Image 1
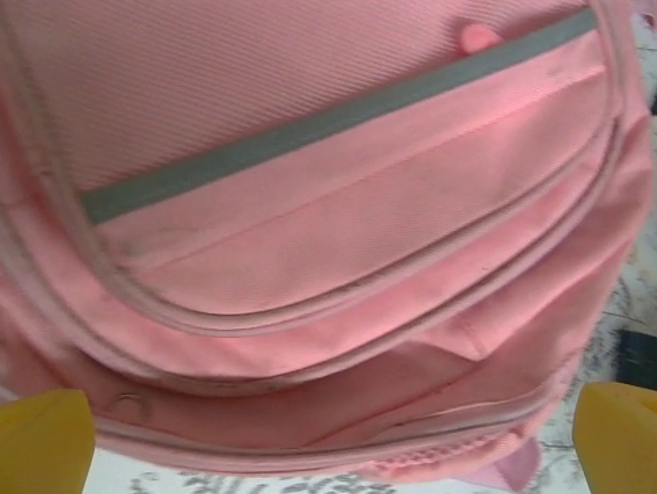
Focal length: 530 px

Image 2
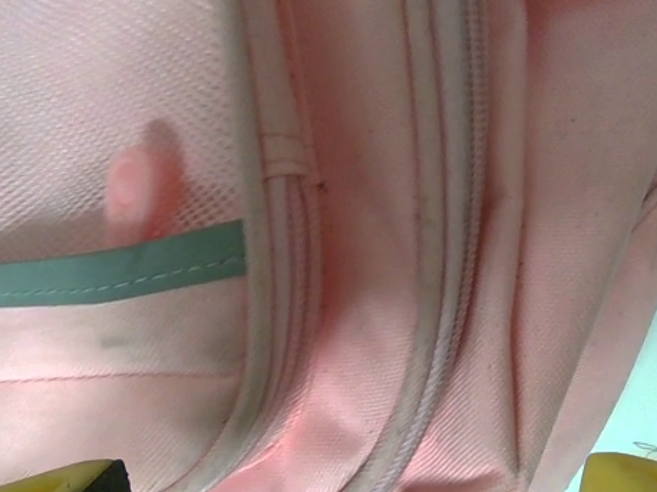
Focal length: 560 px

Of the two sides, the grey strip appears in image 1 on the left.
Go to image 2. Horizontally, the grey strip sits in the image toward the left.
